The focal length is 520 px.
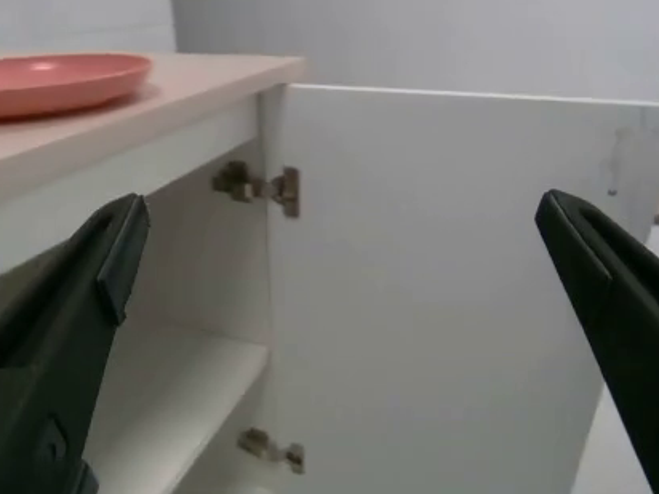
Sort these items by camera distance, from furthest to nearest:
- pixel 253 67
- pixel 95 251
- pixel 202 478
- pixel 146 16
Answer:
1. pixel 146 16
2. pixel 202 478
3. pixel 253 67
4. pixel 95 251

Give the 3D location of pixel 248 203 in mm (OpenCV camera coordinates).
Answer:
(-97, -51, 623)

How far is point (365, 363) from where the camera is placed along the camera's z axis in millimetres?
690

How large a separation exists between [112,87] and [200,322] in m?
0.43

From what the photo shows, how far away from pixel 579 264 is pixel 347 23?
1.72 metres

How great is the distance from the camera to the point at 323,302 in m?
0.67

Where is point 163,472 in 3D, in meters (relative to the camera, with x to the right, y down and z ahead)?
(-0.169, 0.229, 0.526)

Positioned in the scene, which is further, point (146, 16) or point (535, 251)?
point (146, 16)

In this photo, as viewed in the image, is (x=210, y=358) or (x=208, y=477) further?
(x=208, y=477)

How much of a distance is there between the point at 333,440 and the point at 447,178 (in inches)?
16.42

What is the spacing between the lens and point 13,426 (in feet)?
0.22

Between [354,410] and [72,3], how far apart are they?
958mm

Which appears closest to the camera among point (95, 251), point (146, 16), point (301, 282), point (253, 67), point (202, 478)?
point (95, 251)

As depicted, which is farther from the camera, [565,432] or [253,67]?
[565,432]

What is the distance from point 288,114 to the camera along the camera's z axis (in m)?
0.57

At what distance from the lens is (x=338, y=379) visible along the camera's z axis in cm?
71.1

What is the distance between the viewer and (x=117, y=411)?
1.975ft

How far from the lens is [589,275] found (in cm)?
10.8

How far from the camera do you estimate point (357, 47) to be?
1695 millimetres

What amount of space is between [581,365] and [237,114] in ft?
1.60

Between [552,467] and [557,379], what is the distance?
0.14 metres

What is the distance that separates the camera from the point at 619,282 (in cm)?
10.0

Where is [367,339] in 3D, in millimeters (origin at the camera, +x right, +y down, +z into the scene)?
(47, 119, 674)
